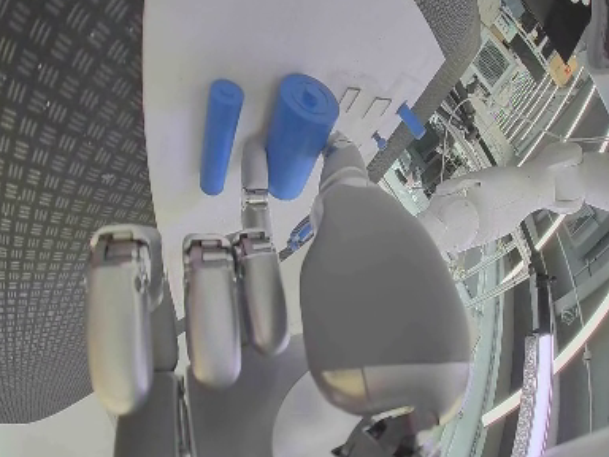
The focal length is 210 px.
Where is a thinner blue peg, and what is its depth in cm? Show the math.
Location: (219, 134)
Opposite edges: (213, 193), (228, 80)
Span in the image = sqrt((228 - 213)^2 + (193 - 80)^2) = 114 px
Physical span ≈ 4.7 cm
Depth = focal length * physical span / span in the image = 210 * 4.7 / 114 = 8.7 cm
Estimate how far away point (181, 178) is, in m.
0.108
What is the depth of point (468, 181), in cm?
31.8
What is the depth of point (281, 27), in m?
0.082
